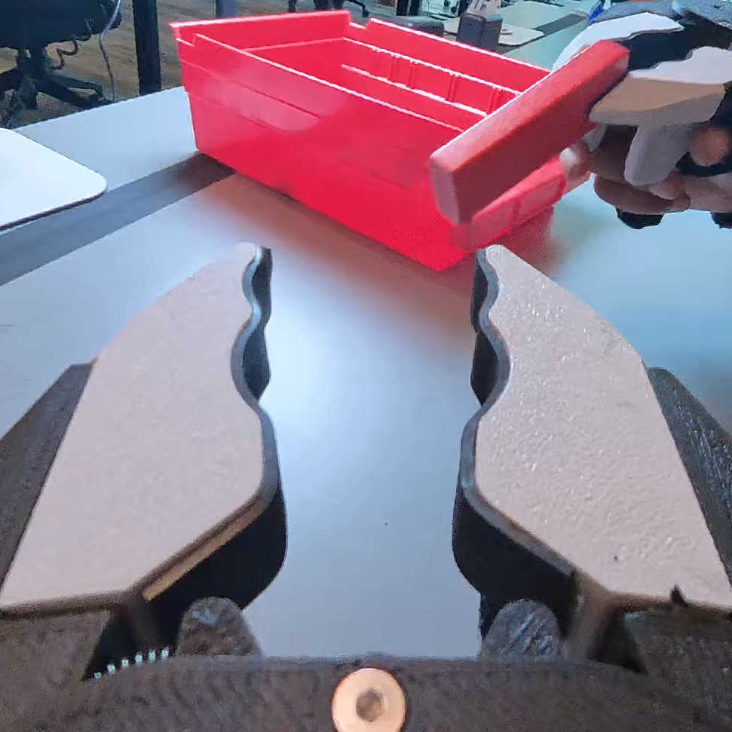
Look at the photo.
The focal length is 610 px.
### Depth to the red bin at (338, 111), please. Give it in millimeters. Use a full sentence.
The distance from the camera to the red bin at (338, 111) is 381 mm.

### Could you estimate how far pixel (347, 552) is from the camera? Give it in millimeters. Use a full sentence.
From where the picture was taken, pixel (347, 552) is about 246 mm away.

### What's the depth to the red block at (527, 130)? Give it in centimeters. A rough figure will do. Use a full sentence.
The red block at (527, 130) lies at roughly 22 cm from the camera.

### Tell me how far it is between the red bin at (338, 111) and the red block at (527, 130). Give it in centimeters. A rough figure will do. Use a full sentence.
Going straight from the red bin at (338, 111) to the red block at (527, 130) covers 20 cm.

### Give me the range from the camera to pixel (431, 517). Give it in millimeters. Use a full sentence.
The camera sees pixel (431, 517) at a depth of 262 mm.

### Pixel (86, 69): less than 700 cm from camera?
Yep.

